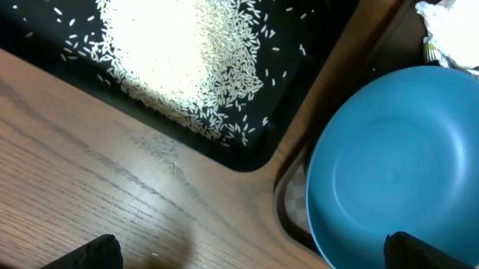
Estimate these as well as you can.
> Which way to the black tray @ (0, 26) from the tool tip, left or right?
left
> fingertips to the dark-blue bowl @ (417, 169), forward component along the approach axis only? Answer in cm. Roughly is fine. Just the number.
18
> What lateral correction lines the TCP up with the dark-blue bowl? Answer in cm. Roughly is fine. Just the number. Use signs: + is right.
+17
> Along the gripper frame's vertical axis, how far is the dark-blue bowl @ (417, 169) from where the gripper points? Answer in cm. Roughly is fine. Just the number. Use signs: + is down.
+7
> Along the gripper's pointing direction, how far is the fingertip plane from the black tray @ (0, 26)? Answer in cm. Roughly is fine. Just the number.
17
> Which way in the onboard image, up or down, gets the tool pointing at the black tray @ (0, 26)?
up
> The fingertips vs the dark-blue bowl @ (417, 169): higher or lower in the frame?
lower
